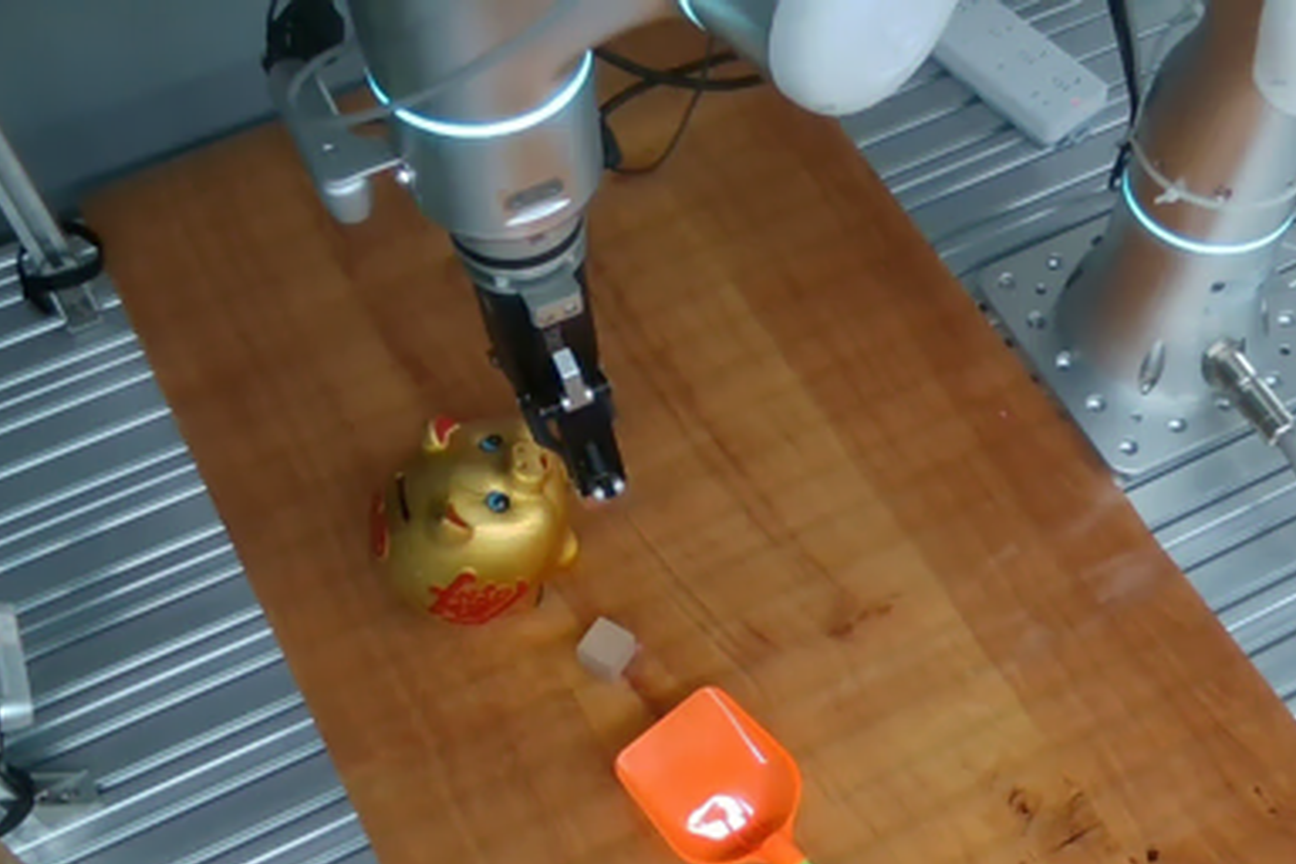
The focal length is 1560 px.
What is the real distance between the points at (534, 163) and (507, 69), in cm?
5.7
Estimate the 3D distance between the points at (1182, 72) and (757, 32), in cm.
45.6
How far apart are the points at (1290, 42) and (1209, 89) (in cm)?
8.0
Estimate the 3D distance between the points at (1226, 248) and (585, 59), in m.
0.540
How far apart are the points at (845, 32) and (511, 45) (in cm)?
14.2
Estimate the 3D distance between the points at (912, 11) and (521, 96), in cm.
17.2
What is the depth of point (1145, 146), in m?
1.058
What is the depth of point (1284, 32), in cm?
89.7
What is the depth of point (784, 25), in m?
0.623
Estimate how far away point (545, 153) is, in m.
0.709
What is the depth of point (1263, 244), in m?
1.086
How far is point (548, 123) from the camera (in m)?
0.699
